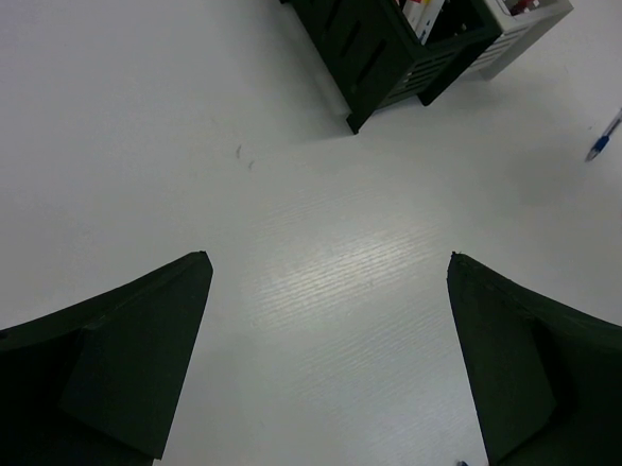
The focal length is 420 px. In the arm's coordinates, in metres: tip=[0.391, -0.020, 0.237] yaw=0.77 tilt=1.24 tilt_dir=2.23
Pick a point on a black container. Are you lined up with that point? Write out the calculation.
Black container: at (376, 59)
Going straight down, the gripper lands at: (259, 324)
Offset right in the image ≈ 0.077 m
Offset up in the image ≈ 0.213 m
Image right, in the arm's axes = (cos(yaw), sin(yaw)) = (cos(0.77), sin(0.77)) = (0.718, 0.696)
Image up, in the arm's axes = (-sin(yaw), cos(yaw)) = (-0.696, 0.718)
Move = offset right × image right + offset up × image up = 0.077 × (0.718, 0.696) + 0.213 × (-0.696, 0.718) = (-0.093, 0.207) m
Target = tip + move = (0.391, -0.020) + (-0.093, 0.207) = (0.298, 0.187) m
Distance to move = √((-0.093)² + 0.207²) = 0.227 m
Lined up (within 0.02 m)? 0.227 ≥ 0.02, so no
